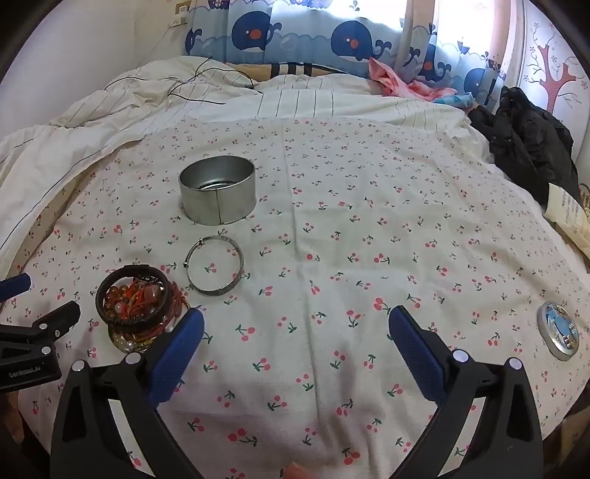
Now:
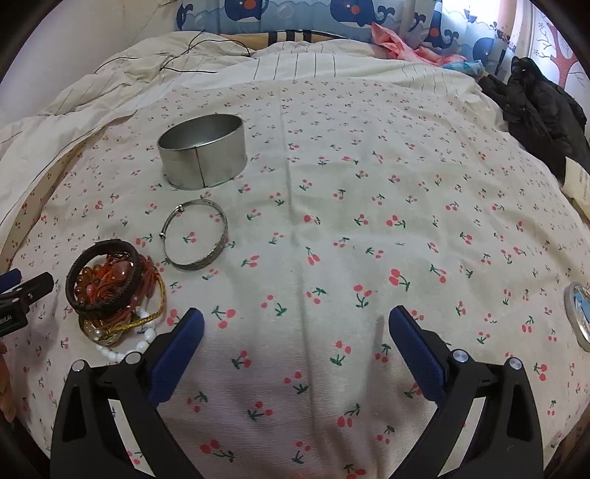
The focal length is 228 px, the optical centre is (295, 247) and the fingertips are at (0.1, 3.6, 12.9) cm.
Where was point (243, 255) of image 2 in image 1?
[259, 285]
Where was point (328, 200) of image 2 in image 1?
[327, 241]
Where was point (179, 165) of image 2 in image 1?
[200, 203]
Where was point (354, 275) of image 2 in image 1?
[347, 302]
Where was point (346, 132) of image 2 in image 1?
[342, 177]
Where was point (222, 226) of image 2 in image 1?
[238, 260]
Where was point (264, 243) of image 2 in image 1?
[275, 276]
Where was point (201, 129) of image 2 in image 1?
[217, 170]
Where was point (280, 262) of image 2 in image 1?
[289, 292]
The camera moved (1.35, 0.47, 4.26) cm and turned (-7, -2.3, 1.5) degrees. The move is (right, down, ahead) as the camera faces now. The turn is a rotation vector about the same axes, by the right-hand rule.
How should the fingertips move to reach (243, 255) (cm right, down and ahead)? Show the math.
Match in image 1: (259, 285)
Lens distortion: small
Without the rotation = (259, 285) rotated by (7, 2.3, -1.5) degrees = (269, 257)
Parallax in x = 269 - 243 = 26 px
Pixels from centre = 269 - 295 = -26 px
Depth = (focal length * move right - pixels from centre * move ahead) / parallax = (228 * 1.35 - (-26) * 4.26) / 26 = (307.8 - (-110.76)) / 26 = 418.56 / 26 = 16.1 cm
Right of the camera = (x - centre x) * depth / focal length = (243 - 295) * 16.1 / 228 = -3.7 cm
Down from the camera = (y - centre y) * depth / focal length = (255 - 247) * 16.1 / 228 = 0.6 cm
From the fingertips = (right, down, depth) - fingertips = (-3.7, 0.6, 16.1) - (0.1, 3.6, 12.9) = (-3.8, -3.0, 3.2) cm
Between the fingers? no
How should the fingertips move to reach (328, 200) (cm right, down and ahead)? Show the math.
Match in image 1: (327, 241)
Lens distortion: too large to triangulate
Estimated depth: about 19.6 cm
Right of the camera = (x - centre x) * depth / focal length = (328 - 295) * 19.6 / 228 = 2.8 cm
Down from the camera = (y - centre y) * depth / focal length = (200 - 247) * 19.6 / 228 = -4.0 cm
From the fingertips = (right, down, depth) - fingertips = (2.8, -4.0, 19.6) - (0.1, 3.6, 12.9) = (2.7, -7.6, 6.7) cm
Between the fingers? no
